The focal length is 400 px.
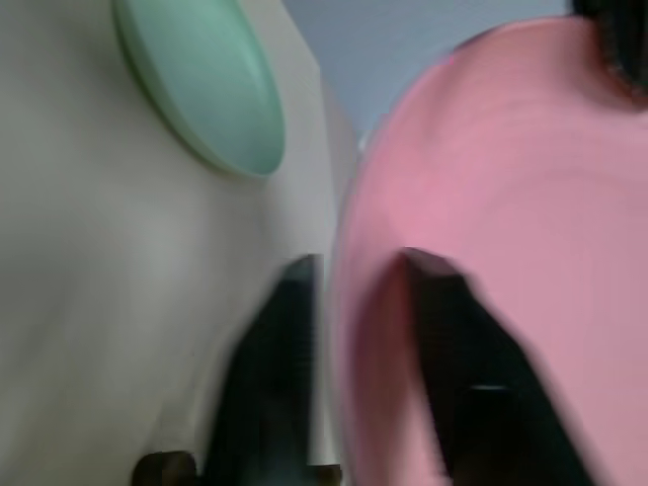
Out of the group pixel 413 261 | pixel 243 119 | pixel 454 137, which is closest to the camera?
pixel 413 261

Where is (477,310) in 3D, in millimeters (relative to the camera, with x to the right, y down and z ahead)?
(29, 12, 73)

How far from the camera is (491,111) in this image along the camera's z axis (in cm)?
12.6

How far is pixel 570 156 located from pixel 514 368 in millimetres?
107

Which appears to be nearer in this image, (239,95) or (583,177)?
(583,177)

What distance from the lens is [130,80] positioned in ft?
0.806

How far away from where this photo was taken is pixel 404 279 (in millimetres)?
91

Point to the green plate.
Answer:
[203, 80]

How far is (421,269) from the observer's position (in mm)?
82

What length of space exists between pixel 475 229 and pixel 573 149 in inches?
2.06

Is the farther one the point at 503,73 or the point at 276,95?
the point at 276,95

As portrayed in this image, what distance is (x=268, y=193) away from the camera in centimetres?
38.0

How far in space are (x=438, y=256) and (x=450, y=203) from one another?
0.038 metres

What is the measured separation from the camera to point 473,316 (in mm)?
72

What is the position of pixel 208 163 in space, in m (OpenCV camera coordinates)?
(-0.082, -0.060, 0.298)

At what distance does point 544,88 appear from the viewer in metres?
0.129

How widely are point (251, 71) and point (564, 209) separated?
346 mm

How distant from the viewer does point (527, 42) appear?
11.8cm
